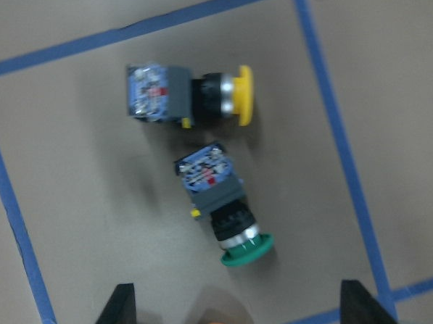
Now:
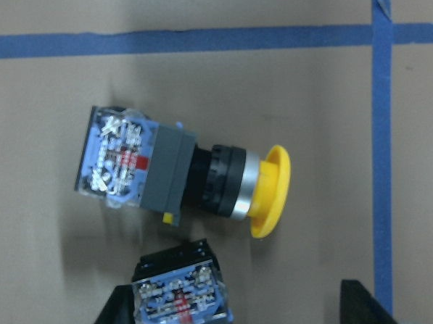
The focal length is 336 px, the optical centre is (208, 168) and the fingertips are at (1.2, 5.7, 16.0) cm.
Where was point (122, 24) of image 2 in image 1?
[129, 18]
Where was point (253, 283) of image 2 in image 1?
[254, 167]
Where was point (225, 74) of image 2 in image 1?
[200, 33]
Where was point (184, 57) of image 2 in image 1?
[172, 29]
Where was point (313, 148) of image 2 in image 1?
[269, 66]
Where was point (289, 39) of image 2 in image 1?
[234, 2]
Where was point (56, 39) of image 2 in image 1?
[93, 39]
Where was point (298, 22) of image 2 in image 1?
out of view
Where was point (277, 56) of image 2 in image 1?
[229, 14]
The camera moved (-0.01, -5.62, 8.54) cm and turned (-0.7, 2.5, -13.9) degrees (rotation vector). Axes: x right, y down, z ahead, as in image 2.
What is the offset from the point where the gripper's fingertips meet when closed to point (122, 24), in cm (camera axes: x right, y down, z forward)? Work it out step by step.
Match in image 1: (129, 18)
Lens distortion: small
With the camera's turn undone = (129, 18) rotated by (0.7, -2.5, 13.9) degrees = (153, -5)
Shift in x = 153 - 122 = 31 px
Pixels from centre = 153 - 208 = -55 px
Depth = (focal length * move right - pixels from centre * move ahead) / shift = (336 * (-0.01) - (-55) * 8.54) / 31 = (-3.36 - (-469.7)) / 31 = 466.34 / 31 = 15.0 cm
Right of the camera = (x - centre x) * depth / focal length = (122 - 208) * 15.0 / 336 = -3.8 cm
Down from the camera = (y - centre y) * depth / focal length = (24 - 168) * 15.0 / 336 = -6.4 cm
From the fingertips = (right, down, depth) - fingertips = (-3.8, -6.4, 15.0) - (1.2, 5.7, 16.0) = (-5.0, -12.1, -1.0) cm
Between the fingers? no
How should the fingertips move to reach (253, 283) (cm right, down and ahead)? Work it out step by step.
Match in image 1: (254, 167)
Lens distortion: small
With the camera's turn undone = (254, 167) rotated by (0.7, -2.5, 13.9) degrees = (239, 172)
Shift in y = 172 - 283 = -111 px
Pixels from centre = 172 - 168 = 4 px
Depth = (focal length * move down - pixels from centre * move ahead) / shift = (336 * (-5.62) - 4 * 8.54) / (-111) = (-1888.32 - 34.16) / (-111) = -1922.48 / (-111) = 17.3 cm
Right of the camera = (x - centre x) * depth / focal length = (253 - 208) * 17.3 / 336 = 2.3 cm
Down from the camera = (y - centre y) * depth / focal length = (283 - 168) * 17.3 / 336 = 5.9 cm
From the fingertips = (right, down, depth) - fingertips = (2.3, 5.9, 17.3) - (1.2, 5.7, 16.0) = (1.1, 0.2, 1.3) cm
Between the fingers? maybe
